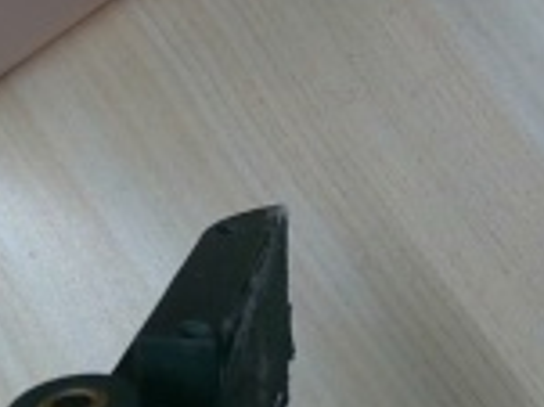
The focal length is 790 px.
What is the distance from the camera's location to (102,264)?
16.5 cm

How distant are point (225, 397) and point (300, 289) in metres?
0.08

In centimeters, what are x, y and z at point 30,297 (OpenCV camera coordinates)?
(-4.8, 1.9, 16.6)

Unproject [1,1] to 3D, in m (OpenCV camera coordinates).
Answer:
(-0.048, -0.037, 0.153)

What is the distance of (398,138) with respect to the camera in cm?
16.0

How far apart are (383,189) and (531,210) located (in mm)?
30

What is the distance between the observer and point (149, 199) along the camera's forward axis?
16.6 cm

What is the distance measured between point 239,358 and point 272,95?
0.10m

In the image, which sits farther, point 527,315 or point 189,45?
point 189,45

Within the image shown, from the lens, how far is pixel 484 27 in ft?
0.53

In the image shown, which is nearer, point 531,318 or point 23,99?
point 531,318

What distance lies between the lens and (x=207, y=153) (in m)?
0.17

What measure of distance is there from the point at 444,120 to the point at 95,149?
0.07 meters

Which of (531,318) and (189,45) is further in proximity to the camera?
(189,45)

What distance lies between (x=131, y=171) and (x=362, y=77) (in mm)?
51

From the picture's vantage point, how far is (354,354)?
153 millimetres

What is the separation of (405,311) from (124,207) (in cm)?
6.1

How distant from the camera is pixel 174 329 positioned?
7.4 centimetres

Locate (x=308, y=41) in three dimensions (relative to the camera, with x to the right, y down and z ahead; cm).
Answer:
(0.8, -3.4, 16.7)

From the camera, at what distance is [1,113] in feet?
0.57

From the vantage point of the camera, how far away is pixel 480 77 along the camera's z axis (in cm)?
15.9
